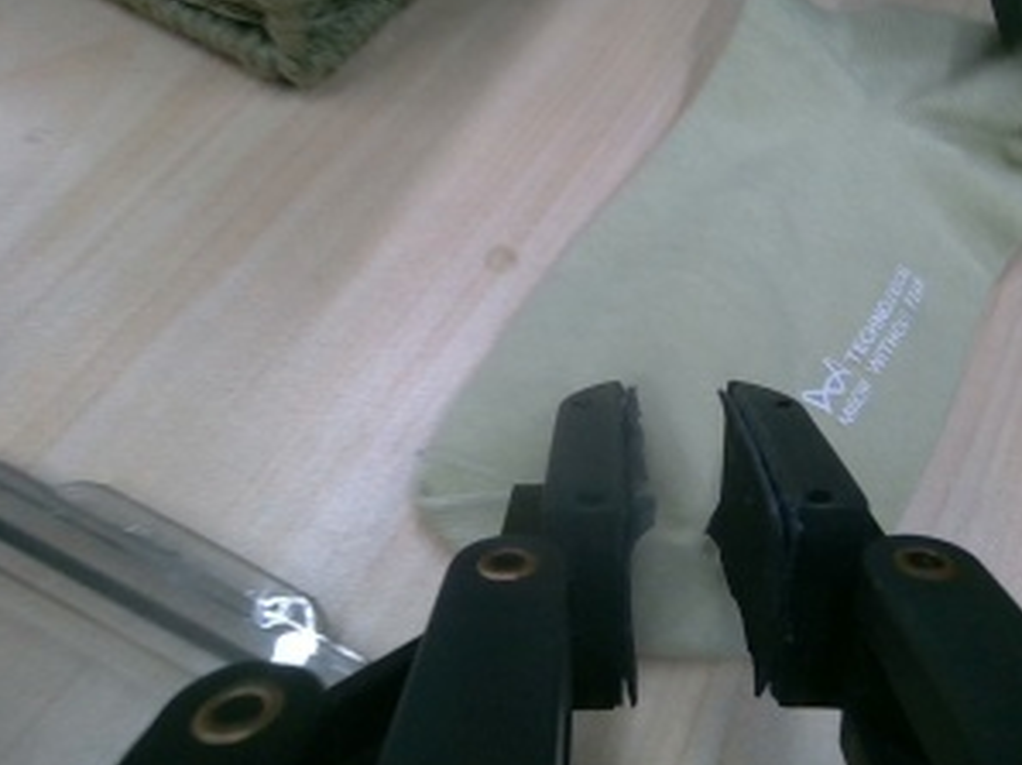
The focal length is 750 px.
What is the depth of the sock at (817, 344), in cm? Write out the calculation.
Actual size: about 7.6 cm
Edges: (601, 213), (941, 420)
Size in the image = sqrt((941 - 601)^2 + (420 - 213)^2) = 398 px
Distance from the camera = focal length * actual size / size in the image = 750 * 7.6 / 398 = 14.3 cm
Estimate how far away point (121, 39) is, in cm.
14.4
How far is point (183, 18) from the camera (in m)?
0.141
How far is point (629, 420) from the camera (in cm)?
9.8
